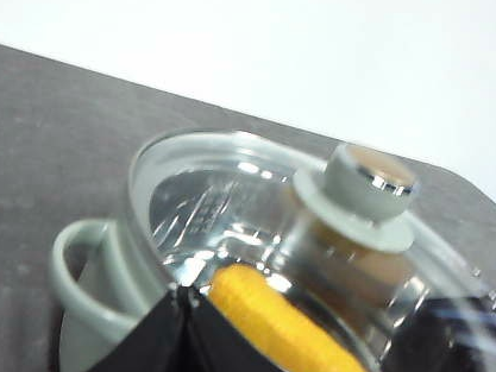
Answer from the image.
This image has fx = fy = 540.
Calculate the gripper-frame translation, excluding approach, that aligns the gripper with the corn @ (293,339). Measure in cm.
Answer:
6.5 to the right / 12.1 down
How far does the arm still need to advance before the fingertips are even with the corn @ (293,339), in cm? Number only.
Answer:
15.5
